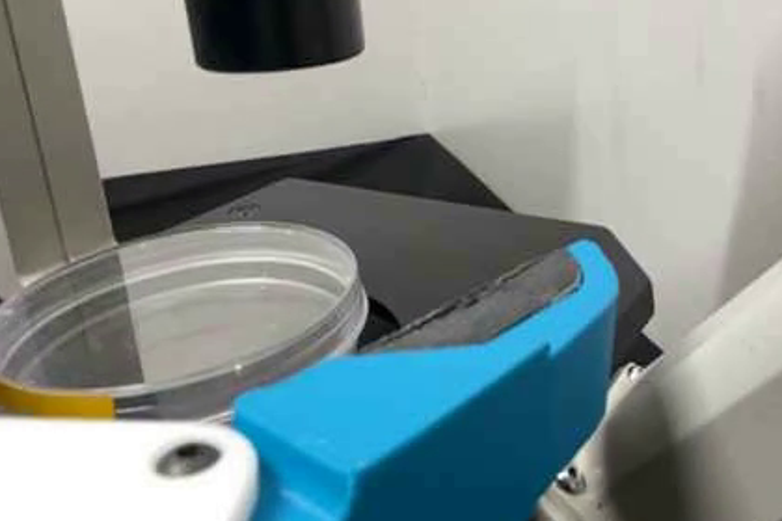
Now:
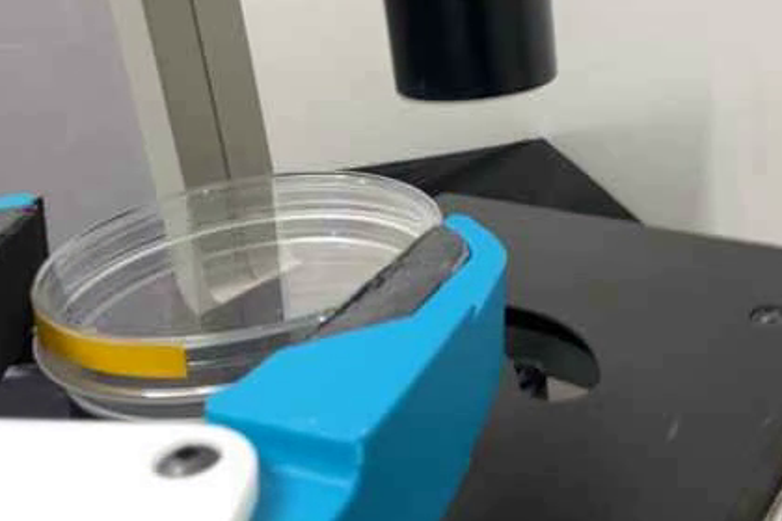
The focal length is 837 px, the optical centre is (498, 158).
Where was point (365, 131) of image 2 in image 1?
[242, 124]
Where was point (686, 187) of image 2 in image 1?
[554, 179]
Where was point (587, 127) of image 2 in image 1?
[466, 122]
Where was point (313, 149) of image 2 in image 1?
[186, 142]
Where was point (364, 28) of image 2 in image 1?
hidden
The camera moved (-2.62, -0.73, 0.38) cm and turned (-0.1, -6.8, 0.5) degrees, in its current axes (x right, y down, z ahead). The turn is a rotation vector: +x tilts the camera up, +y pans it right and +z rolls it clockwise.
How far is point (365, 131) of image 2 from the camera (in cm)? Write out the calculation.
In image 1: (242, 124)
Lens distortion: small
Corrected for the turn = (242, 124) rotated by (0.1, 6.8, -0.5) degrees = (347, 125)
Disparity in x = 347 - 365 = -18 px
Pixels from centre = 347 - 498 = -151 px
Depth = (focal length * move right - pixels from centre * move ahead) / disparity = (837 * (-2.62) - (-151) * 0.38) / (-18) = (-2192.94 - (-57.38)) / (-18) = -2135.56 / (-18) = 118.6 cm
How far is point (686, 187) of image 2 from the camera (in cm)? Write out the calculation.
In image 1: (554, 179)
Lens distortion: small
Corrected for the turn = (554, 179) rotated by (0.1, 6.8, -0.5) degrees = (655, 177)
Disparity in x = 655 - 686 = -31 px
Pixels from centre = 655 - 498 = 157 px
Depth = (focal length * move right - pixels from centre * move ahead) / disparity = (837 * (-2.62) - 157 * 0.38) / (-31) = (-2192.94 - 59.66) / (-31) = -2252.6 / (-31) = 72.7 cm
